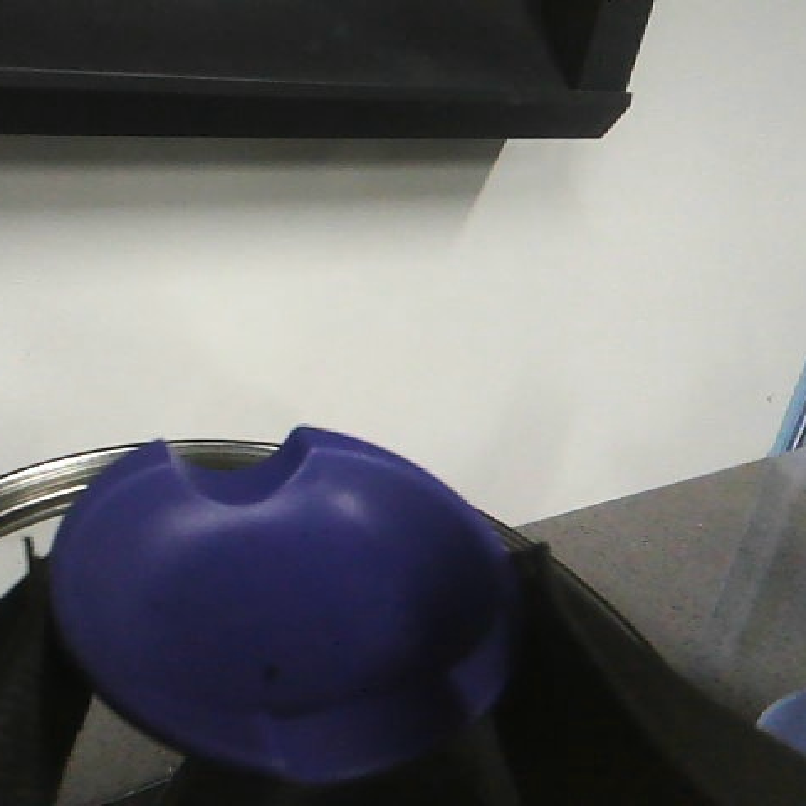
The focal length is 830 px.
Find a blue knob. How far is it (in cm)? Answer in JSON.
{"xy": [293, 617], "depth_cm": 10.9}
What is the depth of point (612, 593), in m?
0.572
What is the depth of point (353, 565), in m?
0.115
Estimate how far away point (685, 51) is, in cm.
50.1
